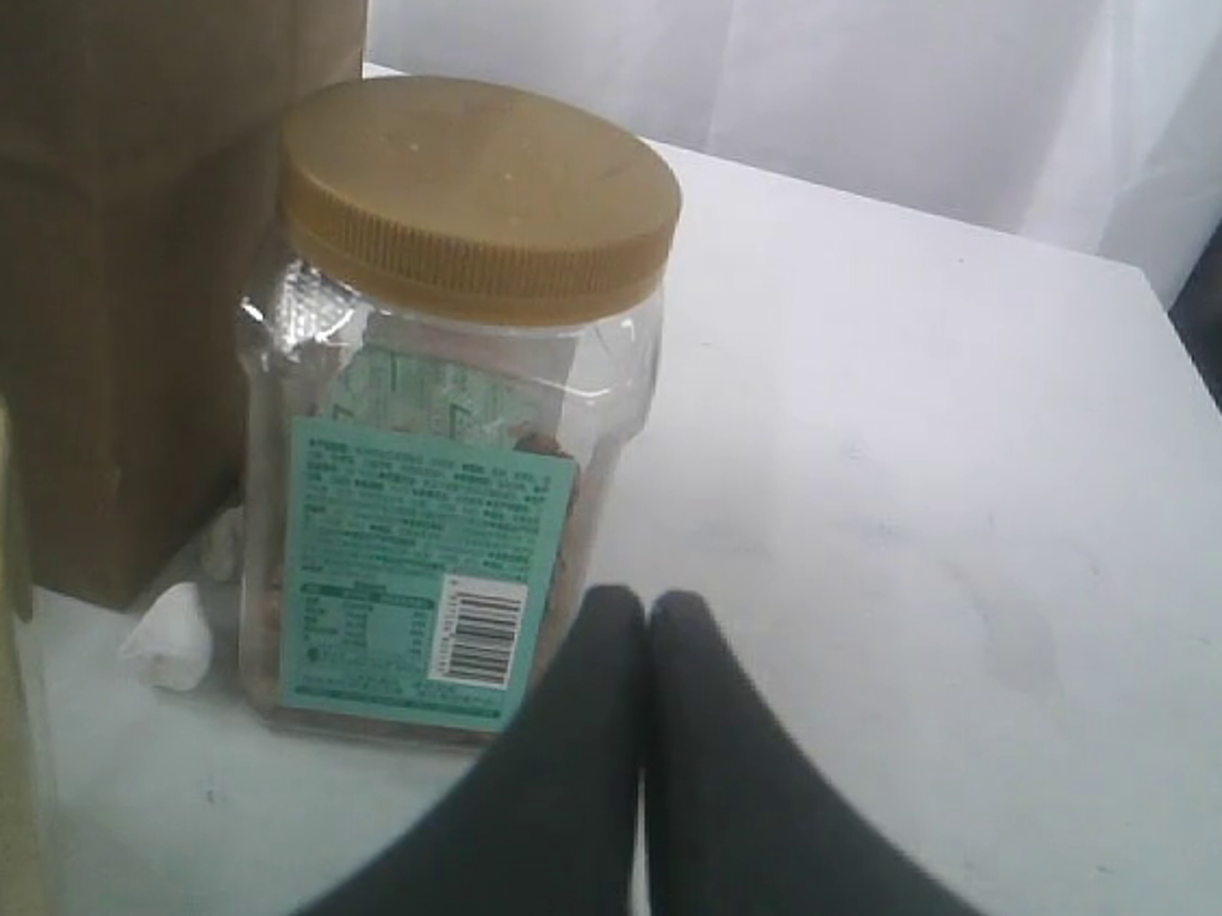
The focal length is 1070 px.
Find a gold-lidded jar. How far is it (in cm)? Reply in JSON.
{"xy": [450, 309], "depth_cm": 22.0}
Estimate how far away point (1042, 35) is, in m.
0.68
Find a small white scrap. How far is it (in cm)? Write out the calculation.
Location: (166, 647)
Edges: (145, 683), (203, 610)
Apparent span = sqrt((203 - 145)**2 + (683 - 610)**2) = 93 px
Actual span ~ 2.5 cm
Depth = focal length * actual span / apparent span = 1070 * 2.5 / 93 = 28.8 cm
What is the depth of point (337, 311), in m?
0.23
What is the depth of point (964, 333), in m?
0.57
